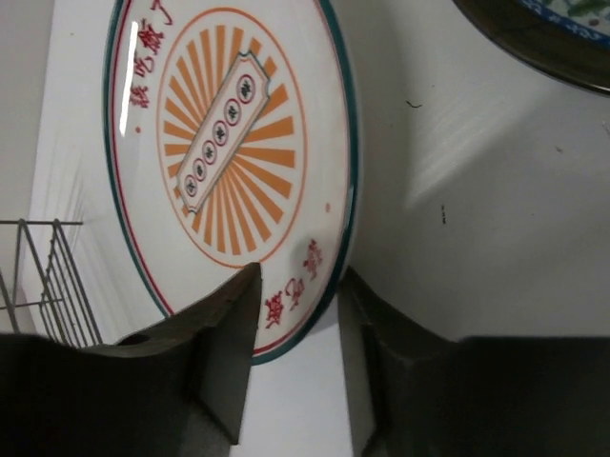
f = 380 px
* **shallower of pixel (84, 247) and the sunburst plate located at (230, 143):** sunburst plate located at (230, 143)
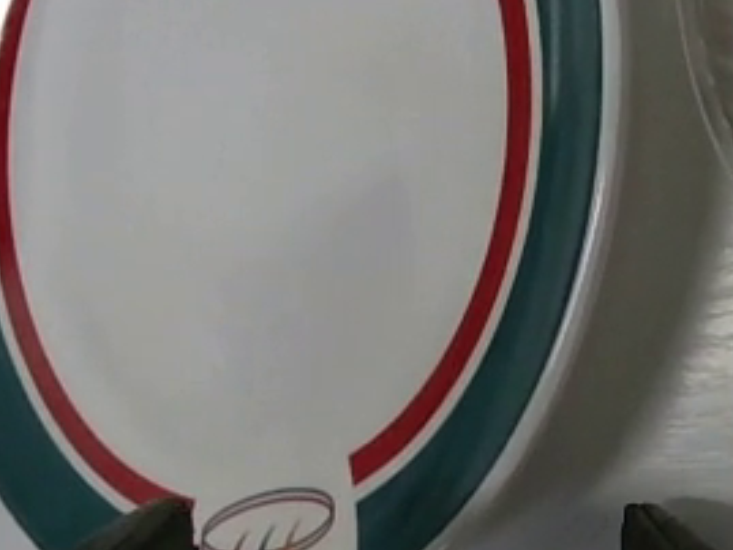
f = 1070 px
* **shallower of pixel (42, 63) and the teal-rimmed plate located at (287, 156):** teal-rimmed plate located at (287, 156)
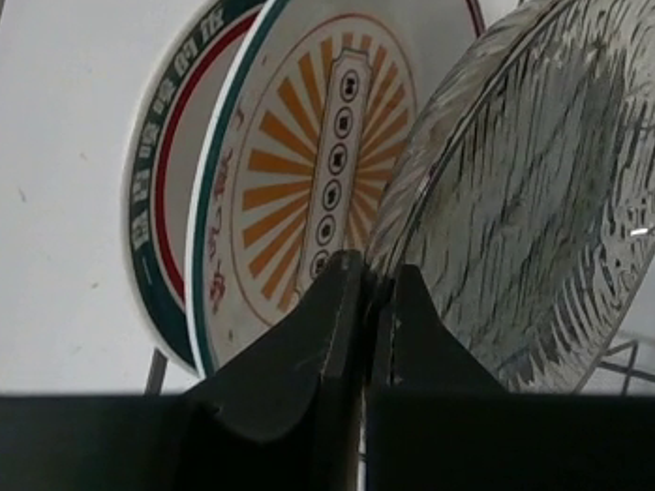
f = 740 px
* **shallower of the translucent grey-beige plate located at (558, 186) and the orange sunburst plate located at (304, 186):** translucent grey-beige plate
